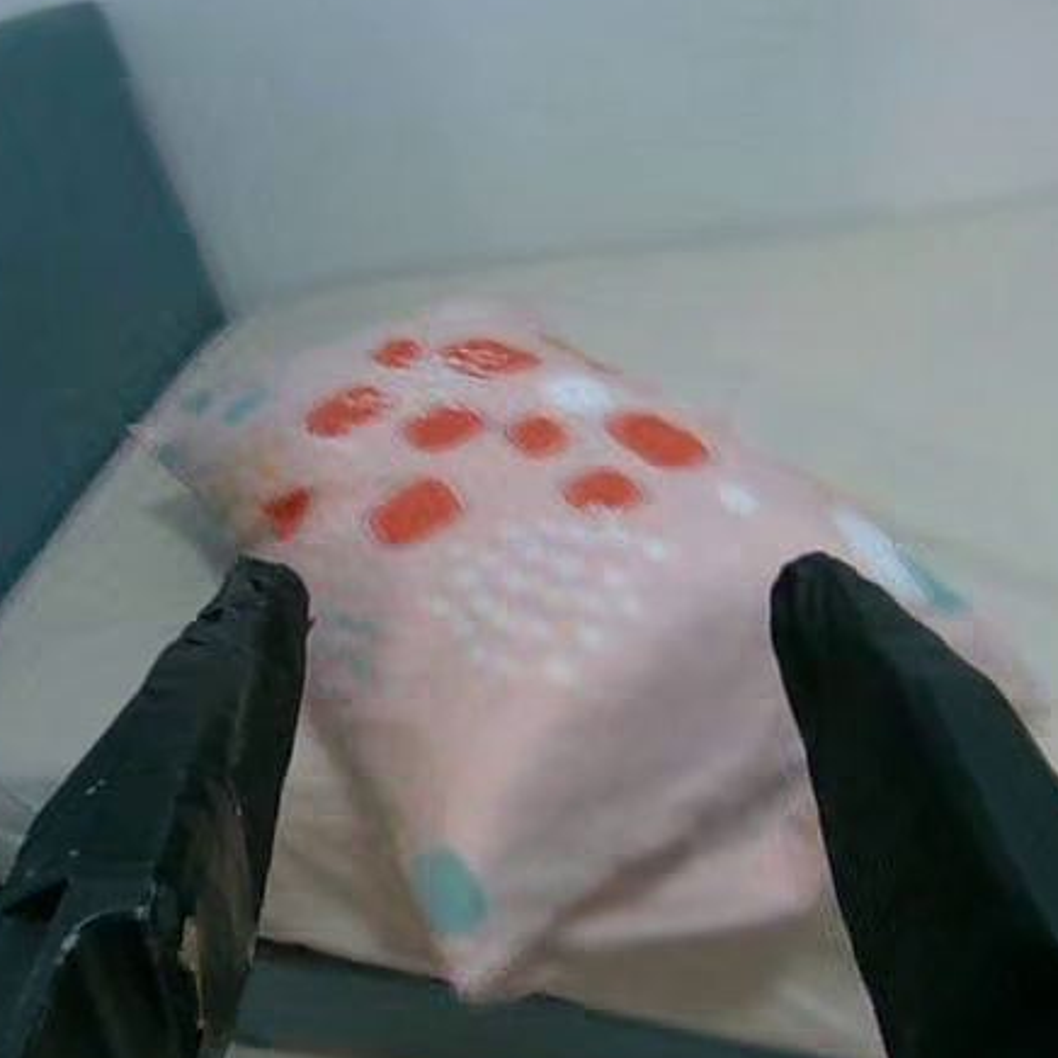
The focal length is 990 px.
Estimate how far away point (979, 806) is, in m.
0.07
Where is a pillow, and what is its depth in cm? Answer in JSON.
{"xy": [539, 554], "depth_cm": 55.6}
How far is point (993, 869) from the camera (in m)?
0.07
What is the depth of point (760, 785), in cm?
53.4
